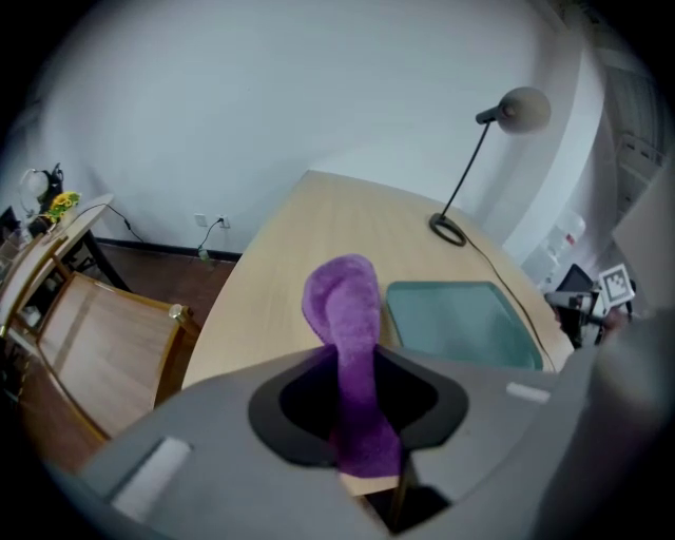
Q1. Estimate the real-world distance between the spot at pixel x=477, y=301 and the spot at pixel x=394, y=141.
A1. 0.784 meters.

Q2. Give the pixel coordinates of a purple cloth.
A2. x=353, y=349

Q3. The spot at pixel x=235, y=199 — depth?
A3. 0.804 meters.

